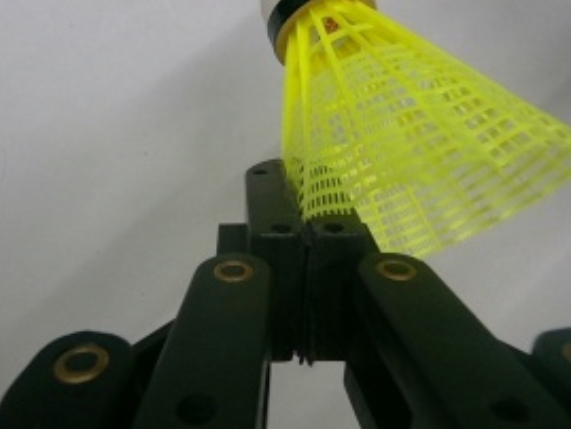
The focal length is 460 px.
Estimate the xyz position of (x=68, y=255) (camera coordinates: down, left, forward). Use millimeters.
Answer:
(14, 75, 154)

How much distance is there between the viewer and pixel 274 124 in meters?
0.175

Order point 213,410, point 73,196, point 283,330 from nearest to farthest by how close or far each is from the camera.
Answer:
1. point 213,410
2. point 283,330
3. point 73,196

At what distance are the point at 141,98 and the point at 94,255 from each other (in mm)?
61

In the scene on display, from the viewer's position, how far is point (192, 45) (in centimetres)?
17.8

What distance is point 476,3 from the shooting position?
19.9 cm

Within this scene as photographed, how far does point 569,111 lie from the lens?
0.630 feet

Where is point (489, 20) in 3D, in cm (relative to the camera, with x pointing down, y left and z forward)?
(-8.1, -8.5, 19.7)

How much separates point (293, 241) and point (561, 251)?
0.137m

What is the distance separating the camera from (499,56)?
0.194 meters

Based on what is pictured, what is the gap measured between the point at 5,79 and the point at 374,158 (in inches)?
5.86

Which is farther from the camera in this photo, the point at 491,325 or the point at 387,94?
the point at 491,325

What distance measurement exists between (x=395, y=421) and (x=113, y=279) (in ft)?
0.372

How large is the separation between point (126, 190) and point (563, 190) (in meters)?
0.165

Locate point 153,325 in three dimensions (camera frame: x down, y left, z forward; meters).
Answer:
(0.038, 0.045, 0.153)

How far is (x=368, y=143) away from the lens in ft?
0.297

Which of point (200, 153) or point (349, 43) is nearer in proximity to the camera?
point (349, 43)

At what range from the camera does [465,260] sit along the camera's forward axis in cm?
17.2

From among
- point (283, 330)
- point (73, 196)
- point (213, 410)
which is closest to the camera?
point (213, 410)

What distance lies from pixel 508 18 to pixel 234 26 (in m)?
0.115

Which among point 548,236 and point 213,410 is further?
point 548,236

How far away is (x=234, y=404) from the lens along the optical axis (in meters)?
0.052

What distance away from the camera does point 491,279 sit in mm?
172
